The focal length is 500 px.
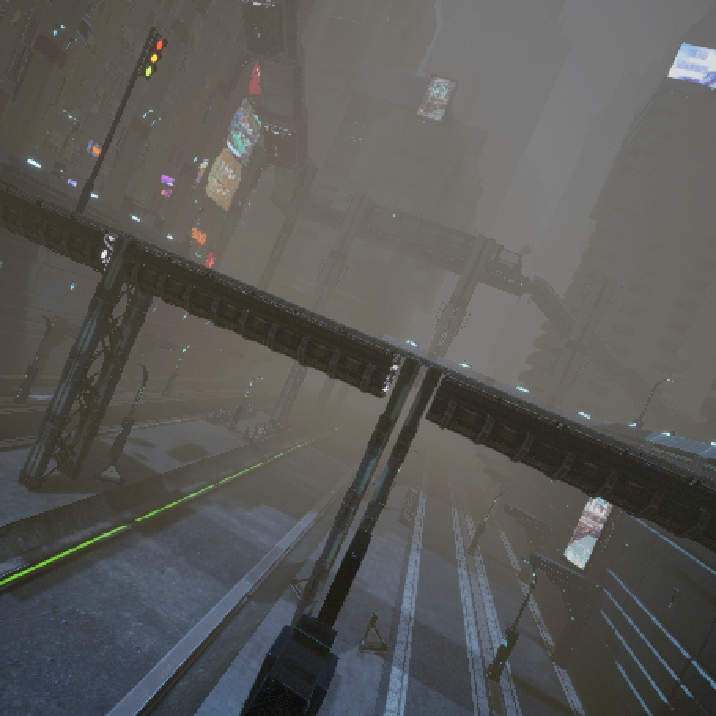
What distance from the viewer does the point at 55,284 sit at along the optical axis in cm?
3411

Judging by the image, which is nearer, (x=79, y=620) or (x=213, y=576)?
(x=79, y=620)

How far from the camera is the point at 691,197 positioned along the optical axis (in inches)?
2924

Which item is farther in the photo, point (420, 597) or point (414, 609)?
point (420, 597)

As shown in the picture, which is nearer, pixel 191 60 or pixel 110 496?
pixel 110 496

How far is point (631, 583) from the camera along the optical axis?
2712 centimetres

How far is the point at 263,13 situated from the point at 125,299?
2896cm

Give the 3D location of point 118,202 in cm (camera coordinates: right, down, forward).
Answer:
(-2151, -1394, 4239)

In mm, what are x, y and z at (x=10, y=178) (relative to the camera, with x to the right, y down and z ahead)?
(-21077, -10848, 27846)

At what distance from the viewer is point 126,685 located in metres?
15.5

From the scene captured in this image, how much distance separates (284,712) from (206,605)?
467 inches

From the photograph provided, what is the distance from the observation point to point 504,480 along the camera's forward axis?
194 feet

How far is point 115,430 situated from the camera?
32.4 meters

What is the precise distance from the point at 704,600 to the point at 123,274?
1056 inches

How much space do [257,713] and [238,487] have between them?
1040 inches

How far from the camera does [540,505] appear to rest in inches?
1839

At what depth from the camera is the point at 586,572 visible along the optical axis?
3127cm

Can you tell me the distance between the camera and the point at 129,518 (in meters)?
23.4

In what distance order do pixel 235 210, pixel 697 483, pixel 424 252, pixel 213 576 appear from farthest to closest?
pixel 424 252
pixel 235 210
pixel 213 576
pixel 697 483

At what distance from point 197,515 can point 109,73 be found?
42.4 m

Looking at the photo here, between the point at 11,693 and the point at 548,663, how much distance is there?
26311 mm

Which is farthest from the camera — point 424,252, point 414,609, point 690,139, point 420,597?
point 690,139

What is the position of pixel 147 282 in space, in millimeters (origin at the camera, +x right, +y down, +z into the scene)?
(-9044, -3220, 20414)
